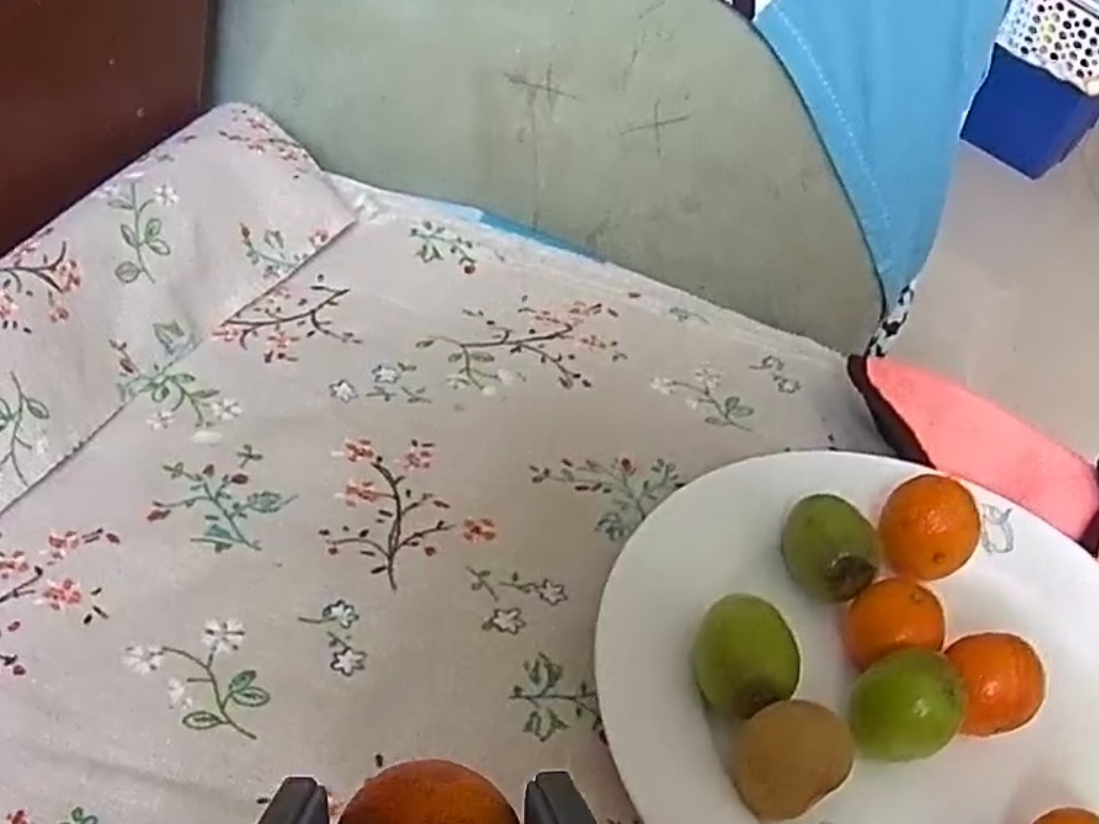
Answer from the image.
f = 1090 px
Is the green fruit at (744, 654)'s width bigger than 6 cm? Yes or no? no
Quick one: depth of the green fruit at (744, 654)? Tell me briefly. Estimated at 26.7 cm.
